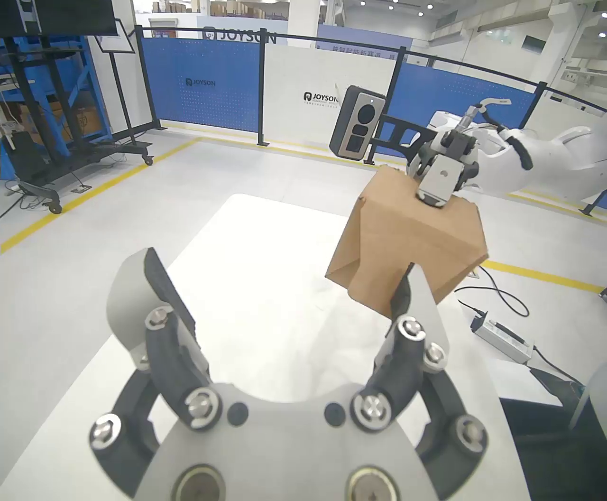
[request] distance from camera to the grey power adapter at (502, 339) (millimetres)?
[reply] 1027 millimetres.
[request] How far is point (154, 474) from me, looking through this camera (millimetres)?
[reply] 48 millimetres.
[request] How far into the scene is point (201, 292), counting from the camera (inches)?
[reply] 15.9 inches.
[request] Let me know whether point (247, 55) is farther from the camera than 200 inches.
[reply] No.
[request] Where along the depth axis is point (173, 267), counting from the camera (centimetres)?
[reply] 43.6 centimetres.
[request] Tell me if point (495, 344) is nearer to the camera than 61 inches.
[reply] Yes.
